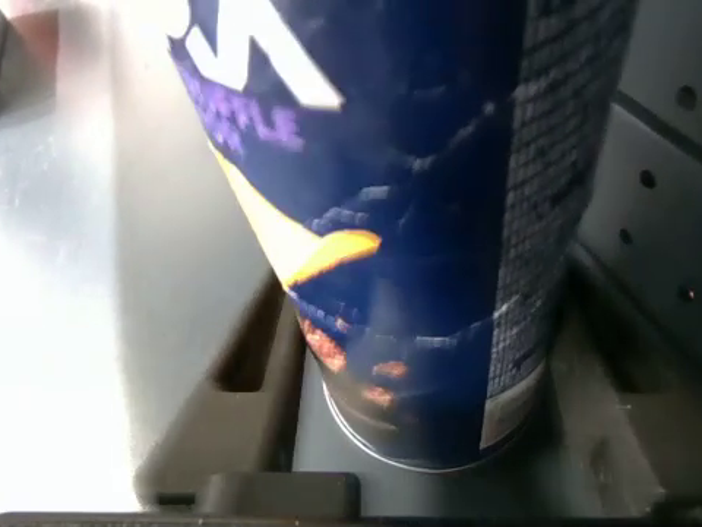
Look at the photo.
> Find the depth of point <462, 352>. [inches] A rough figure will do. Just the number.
3
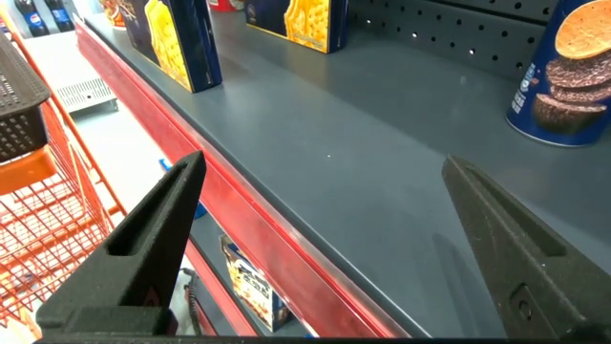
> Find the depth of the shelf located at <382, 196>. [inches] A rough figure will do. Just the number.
7
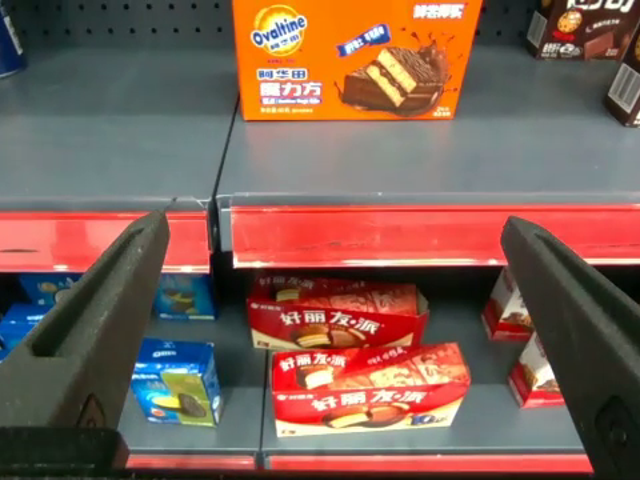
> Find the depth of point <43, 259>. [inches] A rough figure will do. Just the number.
10
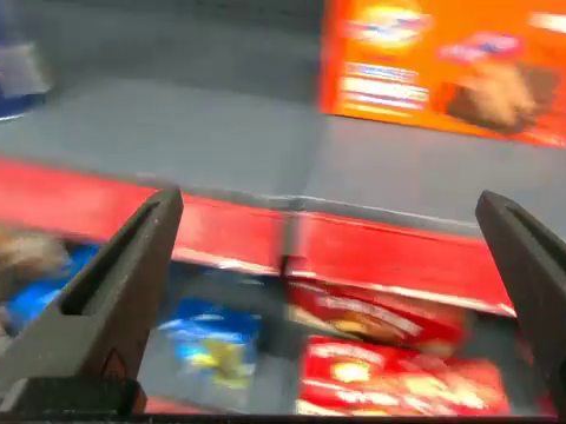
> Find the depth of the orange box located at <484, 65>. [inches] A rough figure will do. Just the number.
9
